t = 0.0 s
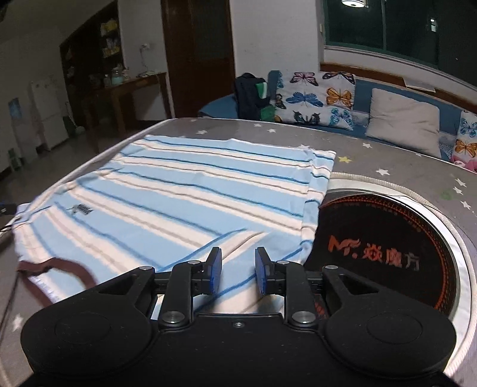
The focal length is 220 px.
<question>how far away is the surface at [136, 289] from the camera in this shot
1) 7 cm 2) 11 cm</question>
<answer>1</answer>
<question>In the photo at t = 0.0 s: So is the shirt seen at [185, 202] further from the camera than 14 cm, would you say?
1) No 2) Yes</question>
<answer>2</answer>
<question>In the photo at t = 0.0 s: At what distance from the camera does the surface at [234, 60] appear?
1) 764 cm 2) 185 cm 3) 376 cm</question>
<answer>2</answer>
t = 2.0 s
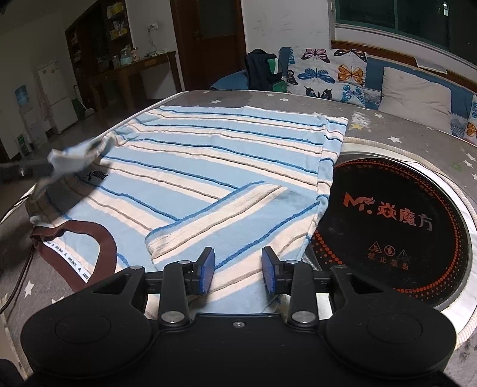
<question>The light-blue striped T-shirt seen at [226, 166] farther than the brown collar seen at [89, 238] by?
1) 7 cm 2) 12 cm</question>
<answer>1</answer>
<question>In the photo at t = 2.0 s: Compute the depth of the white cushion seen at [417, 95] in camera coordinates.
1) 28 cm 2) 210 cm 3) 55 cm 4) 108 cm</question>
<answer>4</answer>
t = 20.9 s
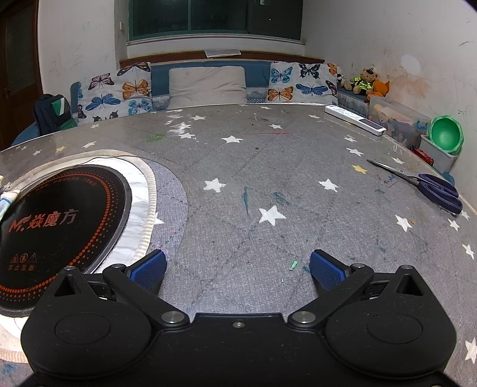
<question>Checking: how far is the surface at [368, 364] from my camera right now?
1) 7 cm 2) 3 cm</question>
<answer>2</answer>
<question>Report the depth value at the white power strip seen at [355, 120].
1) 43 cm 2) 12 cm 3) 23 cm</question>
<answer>1</answer>
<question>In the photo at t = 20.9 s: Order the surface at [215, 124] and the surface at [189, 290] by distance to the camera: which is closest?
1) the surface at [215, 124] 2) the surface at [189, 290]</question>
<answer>2</answer>
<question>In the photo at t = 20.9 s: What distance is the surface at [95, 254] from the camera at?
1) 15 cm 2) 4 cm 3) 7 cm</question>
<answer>1</answer>
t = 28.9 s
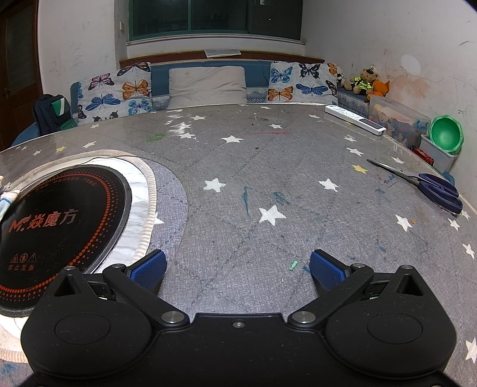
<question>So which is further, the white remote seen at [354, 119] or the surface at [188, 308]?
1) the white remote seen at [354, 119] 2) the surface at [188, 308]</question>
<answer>1</answer>
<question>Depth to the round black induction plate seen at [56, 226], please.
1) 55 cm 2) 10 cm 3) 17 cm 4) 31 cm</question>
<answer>3</answer>
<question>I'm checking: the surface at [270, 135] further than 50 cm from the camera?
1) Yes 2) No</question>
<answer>2</answer>
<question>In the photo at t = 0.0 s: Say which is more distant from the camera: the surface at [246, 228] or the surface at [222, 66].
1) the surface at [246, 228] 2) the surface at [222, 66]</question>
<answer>2</answer>
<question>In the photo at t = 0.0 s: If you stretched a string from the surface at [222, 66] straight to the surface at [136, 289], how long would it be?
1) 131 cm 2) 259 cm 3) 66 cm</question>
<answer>2</answer>
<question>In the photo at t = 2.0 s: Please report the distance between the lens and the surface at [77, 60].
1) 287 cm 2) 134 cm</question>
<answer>1</answer>
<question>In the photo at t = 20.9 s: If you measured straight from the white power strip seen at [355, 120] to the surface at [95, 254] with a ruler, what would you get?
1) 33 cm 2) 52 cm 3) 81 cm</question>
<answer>2</answer>
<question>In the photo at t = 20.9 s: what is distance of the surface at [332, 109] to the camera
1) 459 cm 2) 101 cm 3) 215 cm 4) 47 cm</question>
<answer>4</answer>
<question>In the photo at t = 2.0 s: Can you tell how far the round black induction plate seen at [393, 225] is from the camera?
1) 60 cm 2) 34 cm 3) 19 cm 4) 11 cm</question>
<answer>3</answer>
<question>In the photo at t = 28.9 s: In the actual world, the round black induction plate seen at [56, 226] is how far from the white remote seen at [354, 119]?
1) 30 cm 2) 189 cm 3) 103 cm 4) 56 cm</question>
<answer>4</answer>
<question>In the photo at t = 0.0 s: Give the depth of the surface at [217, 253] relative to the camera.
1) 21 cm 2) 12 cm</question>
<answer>2</answer>
